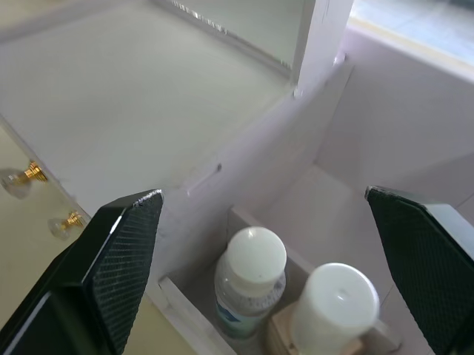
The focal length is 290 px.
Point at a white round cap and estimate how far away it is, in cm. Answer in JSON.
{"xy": [255, 254], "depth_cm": 11.8}
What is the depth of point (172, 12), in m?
0.206
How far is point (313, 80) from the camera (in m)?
0.173
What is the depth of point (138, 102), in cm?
15.2
